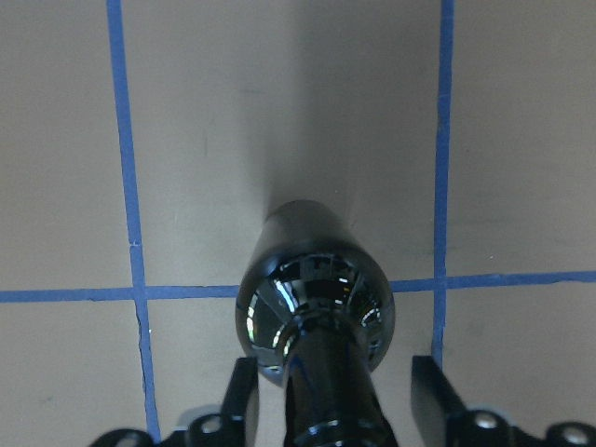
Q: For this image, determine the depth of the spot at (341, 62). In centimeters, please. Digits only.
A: 31.7
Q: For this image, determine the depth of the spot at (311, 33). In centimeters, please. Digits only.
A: 31.3
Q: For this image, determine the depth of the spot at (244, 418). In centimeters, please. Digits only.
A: 12.1
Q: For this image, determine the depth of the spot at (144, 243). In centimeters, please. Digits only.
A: 33.7
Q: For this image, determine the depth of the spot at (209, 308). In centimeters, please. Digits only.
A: 34.8
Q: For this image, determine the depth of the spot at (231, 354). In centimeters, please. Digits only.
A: 35.6
